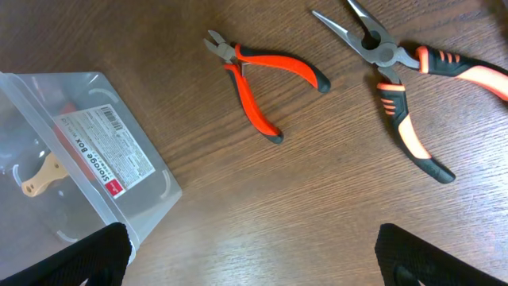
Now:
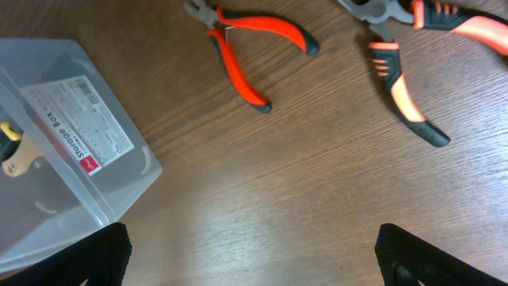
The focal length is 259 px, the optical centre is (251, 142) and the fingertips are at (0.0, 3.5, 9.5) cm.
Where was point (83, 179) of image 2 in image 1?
[108, 202]
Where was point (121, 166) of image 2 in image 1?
[144, 189]
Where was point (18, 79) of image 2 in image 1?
[51, 108]
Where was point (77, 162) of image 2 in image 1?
[102, 185]
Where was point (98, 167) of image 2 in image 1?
[122, 190]
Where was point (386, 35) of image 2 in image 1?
[394, 77]
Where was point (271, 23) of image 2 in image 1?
[285, 61]
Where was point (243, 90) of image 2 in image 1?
[256, 121]
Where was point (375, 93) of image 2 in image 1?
[382, 129]
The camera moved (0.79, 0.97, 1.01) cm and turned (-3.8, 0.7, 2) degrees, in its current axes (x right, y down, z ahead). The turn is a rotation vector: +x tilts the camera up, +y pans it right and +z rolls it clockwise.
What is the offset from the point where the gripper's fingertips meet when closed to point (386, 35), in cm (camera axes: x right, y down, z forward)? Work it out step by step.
Same point in image 1: (394, 77)
Lens distortion: small
With the camera's turn undone = (394, 77) rotated by (3.8, -0.7, -2) degrees = (390, 54)
Shift in y = 54 - 35 = 19 px
Pixels from centre = 54 - 142 = -88 px
Depth = (focal length × move down - pixels from centre × move ahead) / shift = (259 × 0.97 - (-88) × 1.01) / 19 = (251.23 - (-88.88)) / 19 = 340.11 / 19 = 17.9 cm
Right of the camera ≈ 9.5 cm
Down from the camera ≈ -7.5 cm
Offset = (right, down, depth) - fingertips = (9.5, -7.5, 17.9) - (0.0, 3.5, 9.5) = (9.5, -11.0, 8.4) cm
Is that point where the fingertips would close? no
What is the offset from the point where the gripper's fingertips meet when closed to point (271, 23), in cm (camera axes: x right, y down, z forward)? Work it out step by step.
Same point in image 1: (285, 61)
Lens distortion: small
With the camera's turn undone = (285, 61) rotated by (3.8, -0.7, -2) degrees = (279, 41)
Shift in y = 41 - 23 = 18 px
Pixels from centre = 41 - 142 = -101 px
Depth = (focal length × move down - pixels from centre × move ahead) / shift = (259 × 0.97 - (-101) × 1.01) / 18 = (251.23 - (-102.01)) / 18 = 353.24 / 18 = 19.6 cm
Right of the camera = (x - centre x) × depth / focal length = (271 - 251) × 19.6 / 259 = 1.5 cm
Down from the camera = (y - centre y) × depth / focal length = (23 - 142) × 19.6 / 259 = -9.0 cm
Offset = (right, down, depth) - fingertips = (1.5, -9.0, 19.6) - (0.0, 3.5, 9.5) = (1.5, -12.5, 10.1) cm
Is that point where the fingertips would close? no
